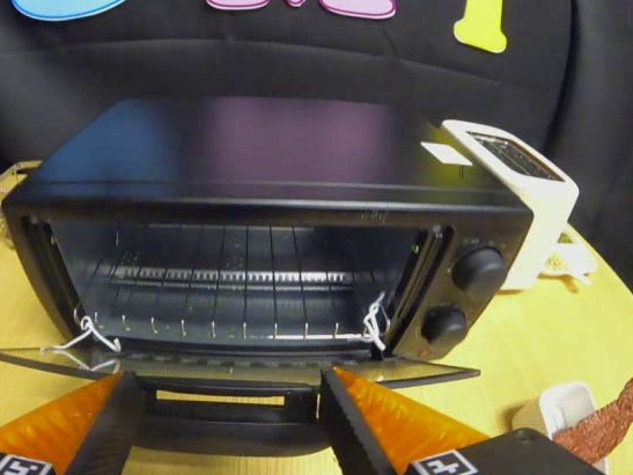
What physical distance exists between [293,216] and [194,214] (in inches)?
2.02

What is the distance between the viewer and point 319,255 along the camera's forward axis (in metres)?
0.380

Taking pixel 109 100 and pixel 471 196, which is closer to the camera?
pixel 471 196

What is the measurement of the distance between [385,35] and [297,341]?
0.660 metres

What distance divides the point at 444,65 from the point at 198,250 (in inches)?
26.64

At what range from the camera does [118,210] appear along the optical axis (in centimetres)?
18.1

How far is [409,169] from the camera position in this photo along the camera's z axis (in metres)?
0.248

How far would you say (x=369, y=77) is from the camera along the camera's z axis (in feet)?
2.256

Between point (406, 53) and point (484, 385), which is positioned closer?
point (484, 385)

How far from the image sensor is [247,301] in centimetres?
33.6

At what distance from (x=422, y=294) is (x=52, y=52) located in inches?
29.81

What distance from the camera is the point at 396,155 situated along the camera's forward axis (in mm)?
265

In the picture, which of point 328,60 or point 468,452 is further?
point 328,60

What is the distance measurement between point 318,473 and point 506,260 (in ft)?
0.713

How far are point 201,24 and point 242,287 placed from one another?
553 millimetres

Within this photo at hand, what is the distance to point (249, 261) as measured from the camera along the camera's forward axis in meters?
0.362

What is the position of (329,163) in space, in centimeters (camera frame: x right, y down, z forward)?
(0.9, -5.3, 23.9)

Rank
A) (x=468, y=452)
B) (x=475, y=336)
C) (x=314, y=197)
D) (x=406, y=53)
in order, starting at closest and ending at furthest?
(x=468, y=452)
(x=314, y=197)
(x=475, y=336)
(x=406, y=53)

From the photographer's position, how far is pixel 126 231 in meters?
0.357

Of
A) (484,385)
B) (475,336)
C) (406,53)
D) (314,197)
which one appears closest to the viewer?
(314,197)

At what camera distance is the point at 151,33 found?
0.547m

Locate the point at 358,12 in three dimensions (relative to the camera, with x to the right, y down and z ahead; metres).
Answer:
(0.108, -0.482, 0.600)

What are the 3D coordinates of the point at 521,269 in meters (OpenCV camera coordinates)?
(0.257, 0.045, 0.420)
